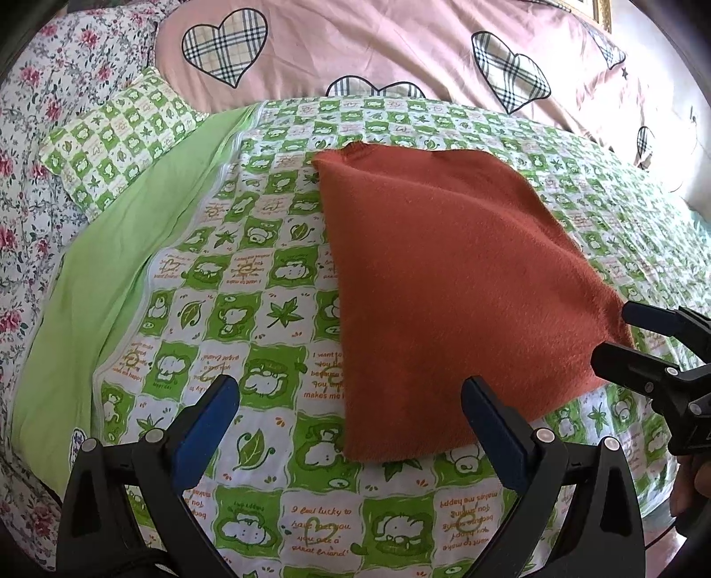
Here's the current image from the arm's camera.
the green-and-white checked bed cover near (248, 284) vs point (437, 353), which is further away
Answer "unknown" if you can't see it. The green-and-white checked bed cover near (248, 284)
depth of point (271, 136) 37.4cm
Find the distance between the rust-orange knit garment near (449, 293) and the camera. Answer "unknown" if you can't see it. 15.0cm
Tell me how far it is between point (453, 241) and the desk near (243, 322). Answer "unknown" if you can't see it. unknown
